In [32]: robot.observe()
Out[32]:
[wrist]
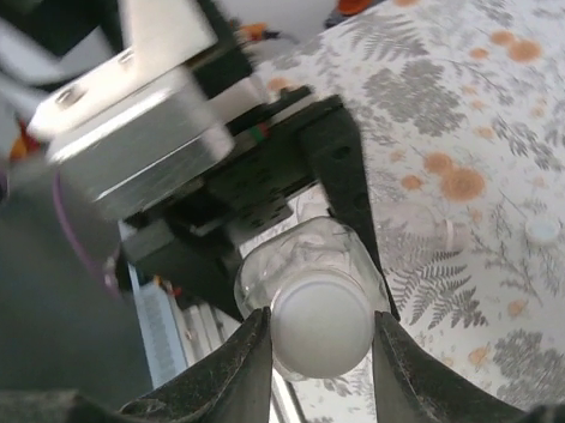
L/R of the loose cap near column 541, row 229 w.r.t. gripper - right
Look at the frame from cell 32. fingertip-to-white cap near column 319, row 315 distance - 0.7 cm
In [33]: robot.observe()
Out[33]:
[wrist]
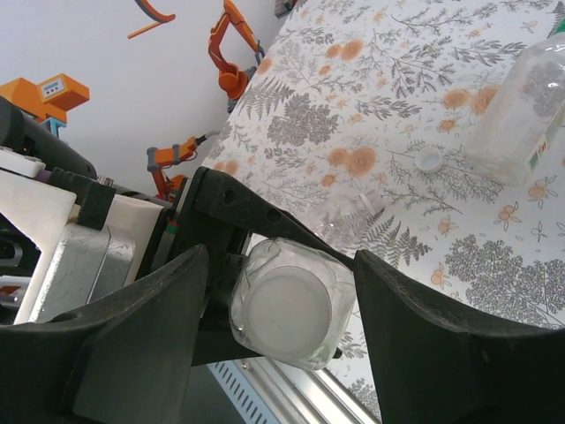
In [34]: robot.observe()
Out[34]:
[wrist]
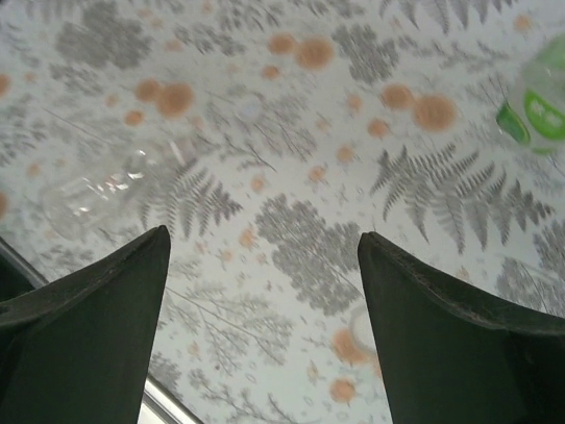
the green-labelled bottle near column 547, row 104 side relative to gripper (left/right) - right
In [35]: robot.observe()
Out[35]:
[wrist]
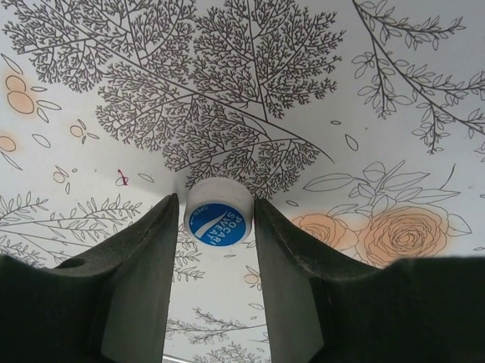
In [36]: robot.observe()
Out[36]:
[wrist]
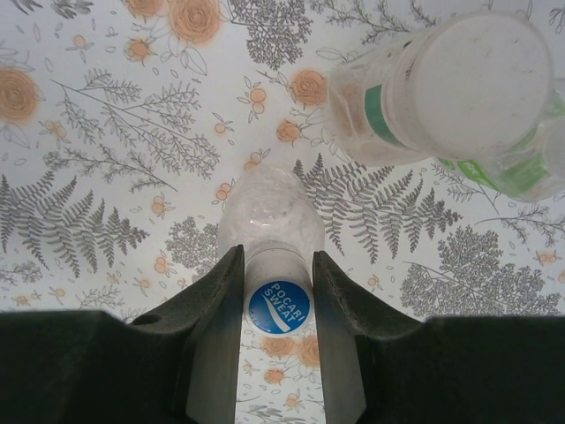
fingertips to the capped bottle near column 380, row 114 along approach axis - 2.8 cm
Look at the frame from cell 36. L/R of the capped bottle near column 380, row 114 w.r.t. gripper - right
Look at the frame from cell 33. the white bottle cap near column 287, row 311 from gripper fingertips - 3.1 cm
